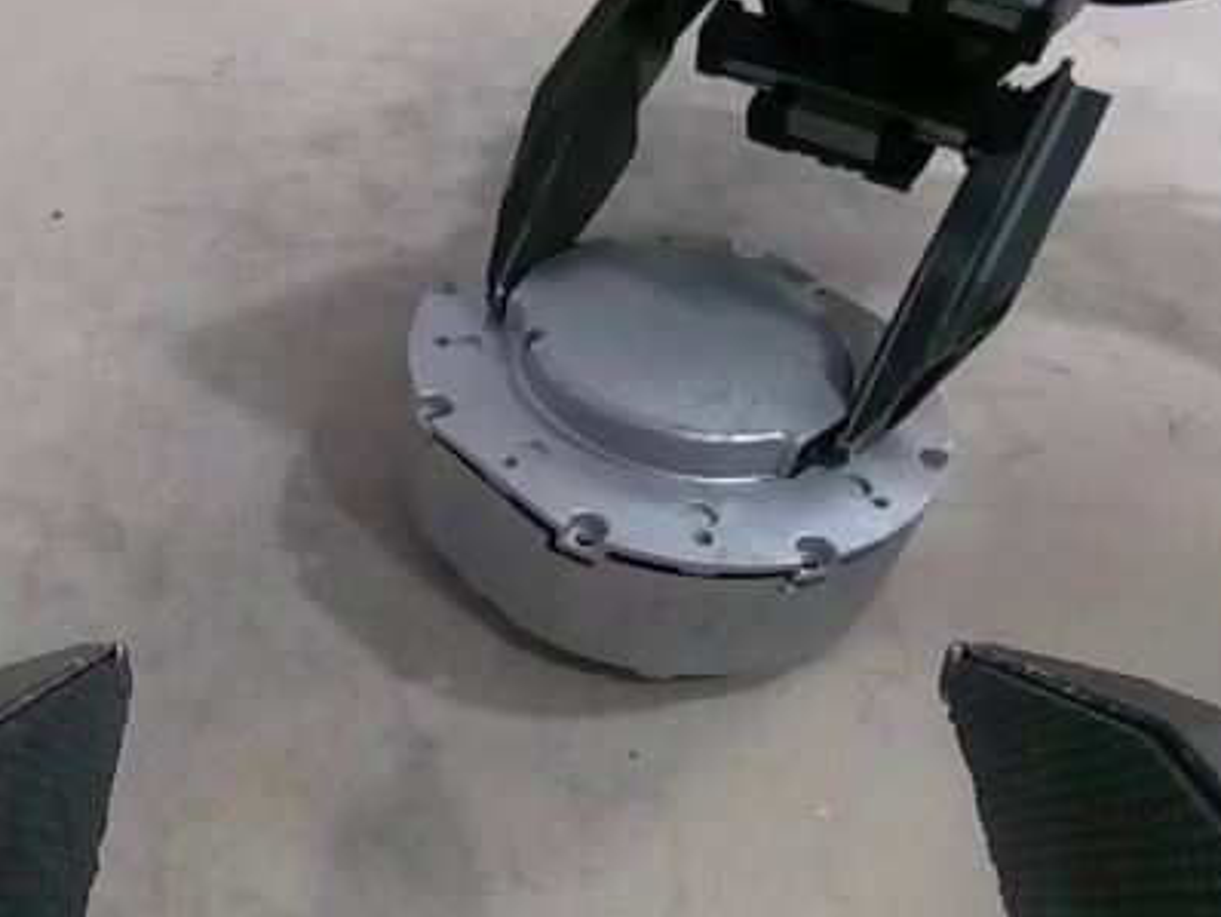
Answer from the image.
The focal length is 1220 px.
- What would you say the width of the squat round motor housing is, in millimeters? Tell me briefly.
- The squat round motor housing: about 89mm.
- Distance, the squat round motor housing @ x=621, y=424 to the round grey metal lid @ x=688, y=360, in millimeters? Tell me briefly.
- Roughly 21mm in a straight line.
